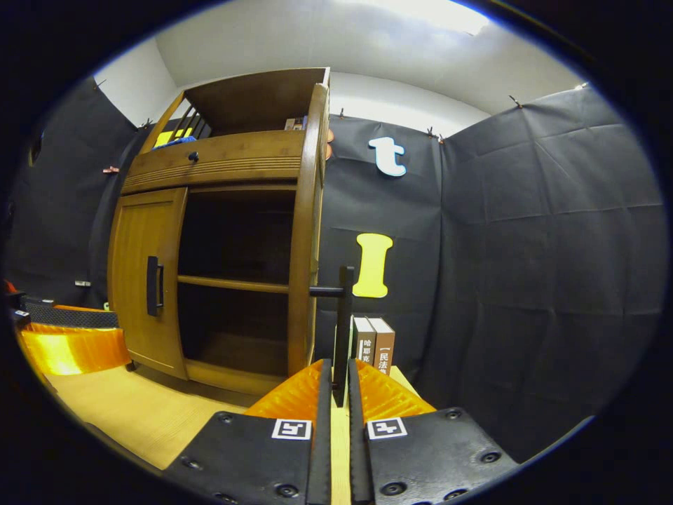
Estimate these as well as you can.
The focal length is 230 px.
Comparing how far point 496,213 and point 296,144 are from the camera, the farther is point 496,213.
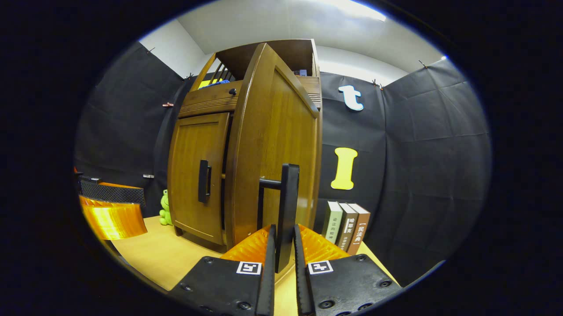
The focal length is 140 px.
Comparing how far point 202,238 and point 217,203 are from the camera, the farther is point 202,238.
